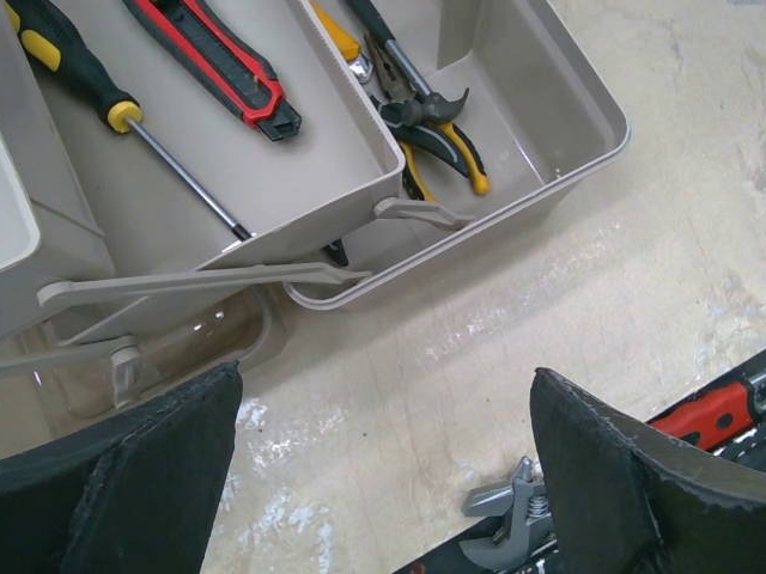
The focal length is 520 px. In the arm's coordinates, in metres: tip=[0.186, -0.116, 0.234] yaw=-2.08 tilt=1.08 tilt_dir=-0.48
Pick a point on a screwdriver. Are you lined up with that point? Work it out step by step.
Screwdriver: at (55, 47)
Where the gripper would land, going straight down: (417, 400)
Gap right in the image ≈ -0.182 m
Gap up in the image ≈ 0.173 m
Image right, in the arm's axes = (cos(yaw), sin(yaw)) = (cos(-2.08), sin(-2.08)) = (-0.487, -0.873)
Image up, in the arm's axes = (-sin(yaw), cos(yaw)) = (0.873, -0.487)
Move = gap right * image right + gap up * image up = -0.182 * (-0.487, -0.873) + 0.173 * (0.873, -0.487) = (0.240, 0.075) m
Goal = tip + move = (0.186, -0.116) + (0.240, 0.075) = (0.426, -0.041) m
Length of the move = sqrt(0.240^2 + 0.075^2) = 0.251 m
Lined up (within 0.02 m)? 0.251 >= 0.02, so no
